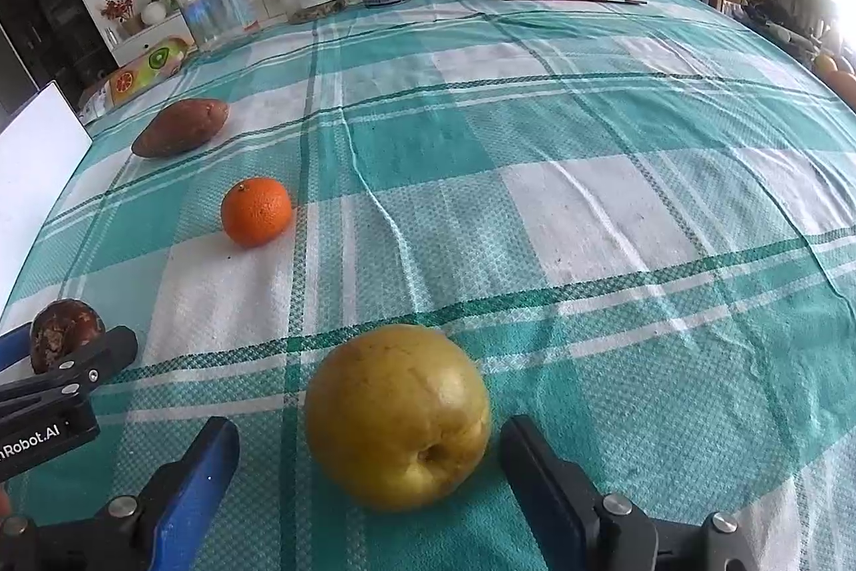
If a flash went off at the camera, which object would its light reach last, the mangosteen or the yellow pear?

the mangosteen

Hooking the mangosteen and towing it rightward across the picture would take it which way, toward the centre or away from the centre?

toward the centre

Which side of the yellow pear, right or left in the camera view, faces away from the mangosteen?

right

